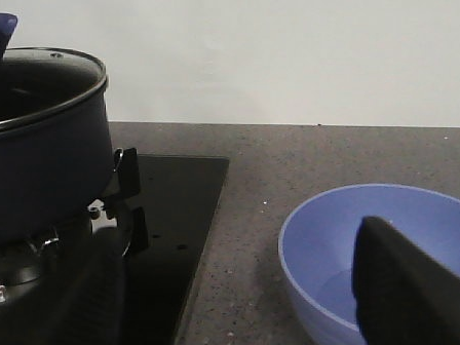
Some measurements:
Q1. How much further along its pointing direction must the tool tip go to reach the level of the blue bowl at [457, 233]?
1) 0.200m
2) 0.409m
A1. 1

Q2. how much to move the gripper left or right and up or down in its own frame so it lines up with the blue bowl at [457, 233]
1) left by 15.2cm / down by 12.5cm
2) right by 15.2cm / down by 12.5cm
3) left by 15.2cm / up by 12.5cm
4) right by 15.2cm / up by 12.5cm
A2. 2

